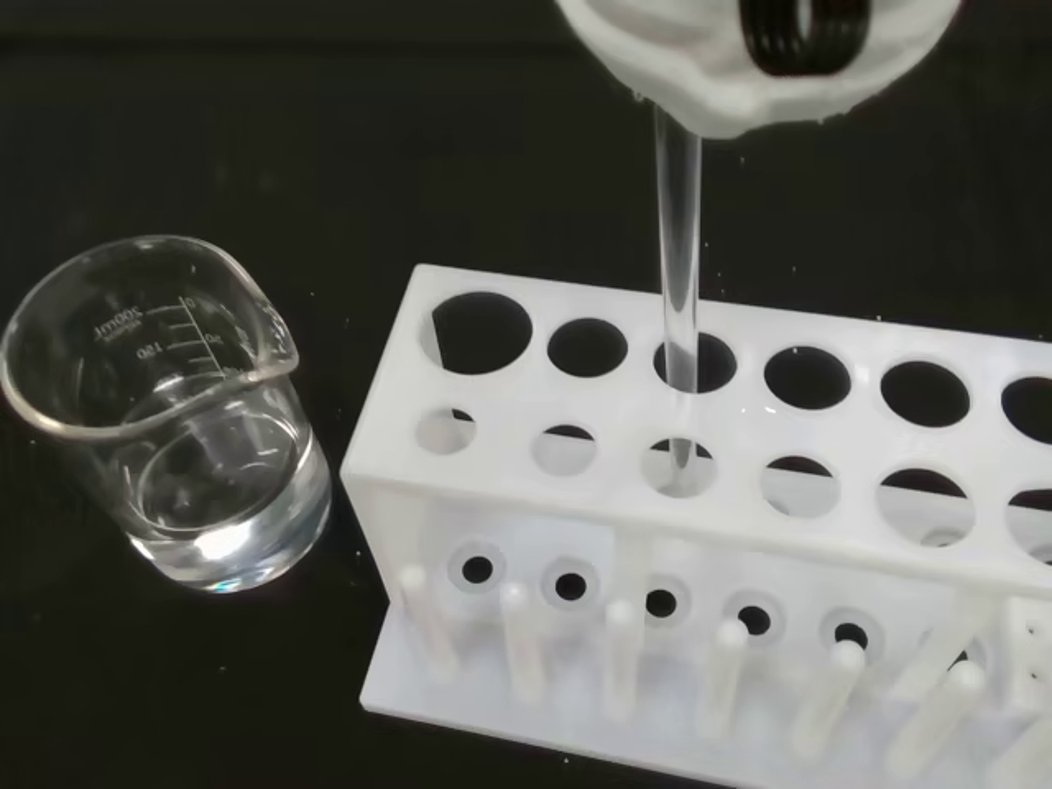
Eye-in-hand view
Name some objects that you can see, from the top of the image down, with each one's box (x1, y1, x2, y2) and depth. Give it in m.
- glass beaker: [0, 237, 330, 592], 0.322 m
- white test tube rack: [342, 266, 1052, 789], 0.240 m

